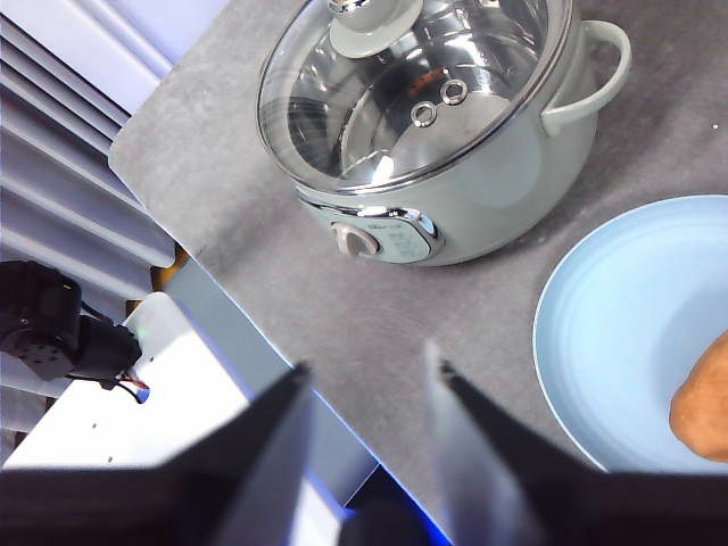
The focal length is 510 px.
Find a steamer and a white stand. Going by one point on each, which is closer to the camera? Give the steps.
Steamer: pixel (489, 182), depth ≈ 32.9 cm
White stand: pixel (126, 399), depth ≈ 59.3 cm
Comparison: 32.9 < 59.3
Closer: steamer
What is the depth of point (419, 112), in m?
0.48
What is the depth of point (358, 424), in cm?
41.0
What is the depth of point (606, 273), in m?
0.36
